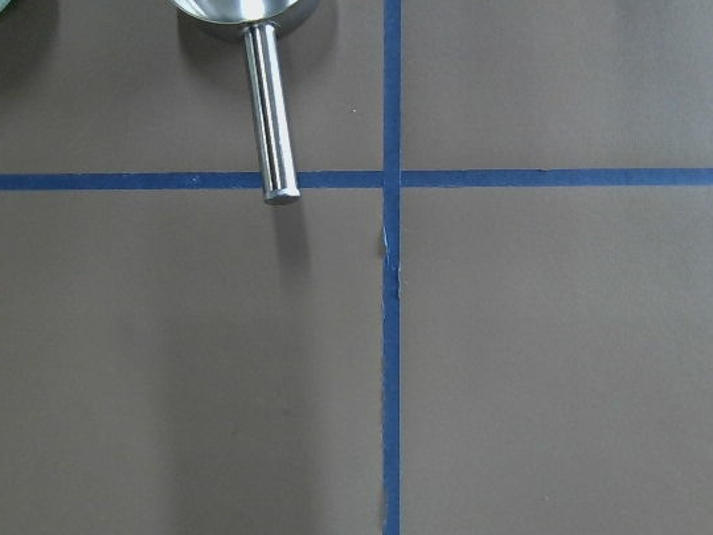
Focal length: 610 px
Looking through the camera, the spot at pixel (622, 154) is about 0.358 m away.
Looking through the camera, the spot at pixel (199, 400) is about 0.366 m away.
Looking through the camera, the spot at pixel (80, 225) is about 0.368 m away.
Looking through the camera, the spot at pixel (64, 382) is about 0.369 m away.
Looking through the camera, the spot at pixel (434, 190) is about 0.362 m away.
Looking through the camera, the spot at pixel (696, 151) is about 0.357 m away.
